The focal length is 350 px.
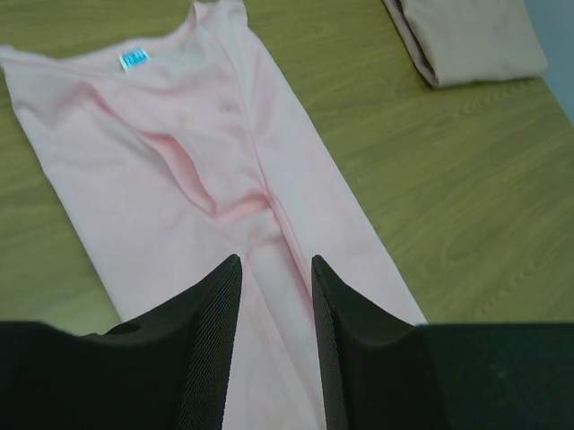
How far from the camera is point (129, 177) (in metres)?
0.292

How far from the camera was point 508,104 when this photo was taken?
0.504m

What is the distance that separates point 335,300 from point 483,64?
50.0 cm

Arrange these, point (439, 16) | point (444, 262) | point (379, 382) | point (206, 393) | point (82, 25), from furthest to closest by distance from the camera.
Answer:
point (439, 16) > point (444, 262) > point (82, 25) > point (206, 393) > point (379, 382)

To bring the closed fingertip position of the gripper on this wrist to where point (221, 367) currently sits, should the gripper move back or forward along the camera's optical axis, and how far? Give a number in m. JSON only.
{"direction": "back", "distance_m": 0.045}

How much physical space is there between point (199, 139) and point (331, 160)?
13.5 centimetres

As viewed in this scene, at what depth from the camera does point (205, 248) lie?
0.968 feet

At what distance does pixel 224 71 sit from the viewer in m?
0.353

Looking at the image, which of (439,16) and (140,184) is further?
(439,16)

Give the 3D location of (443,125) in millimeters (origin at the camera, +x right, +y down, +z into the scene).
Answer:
(196, -119, 443)

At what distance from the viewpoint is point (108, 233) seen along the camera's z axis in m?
0.275

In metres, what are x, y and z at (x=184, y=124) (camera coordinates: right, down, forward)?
(-0.097, -0.088, 0.323)

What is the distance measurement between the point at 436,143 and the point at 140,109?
33.5 centimetres

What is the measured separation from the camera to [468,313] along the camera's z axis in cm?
37.3

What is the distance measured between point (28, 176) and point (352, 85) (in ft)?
1.093

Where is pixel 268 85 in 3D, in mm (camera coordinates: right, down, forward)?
(-22, -141, 368)

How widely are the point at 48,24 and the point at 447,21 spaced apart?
456mm

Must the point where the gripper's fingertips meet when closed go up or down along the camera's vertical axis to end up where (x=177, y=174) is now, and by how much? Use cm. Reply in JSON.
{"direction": "up", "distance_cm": 5.8}

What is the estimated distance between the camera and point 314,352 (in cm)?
30.0

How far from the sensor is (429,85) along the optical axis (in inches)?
17.94

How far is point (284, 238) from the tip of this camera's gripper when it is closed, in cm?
17.3

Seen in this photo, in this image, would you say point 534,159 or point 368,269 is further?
point 534,159

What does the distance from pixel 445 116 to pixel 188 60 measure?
319mm

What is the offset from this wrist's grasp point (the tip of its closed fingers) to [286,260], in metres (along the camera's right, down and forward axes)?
(0.004, 0.018, 0.167)

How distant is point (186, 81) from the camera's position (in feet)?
1.102

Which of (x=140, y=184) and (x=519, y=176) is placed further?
(x=519, y=176)

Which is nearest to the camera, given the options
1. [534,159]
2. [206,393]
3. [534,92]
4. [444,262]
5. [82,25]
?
[206,393]
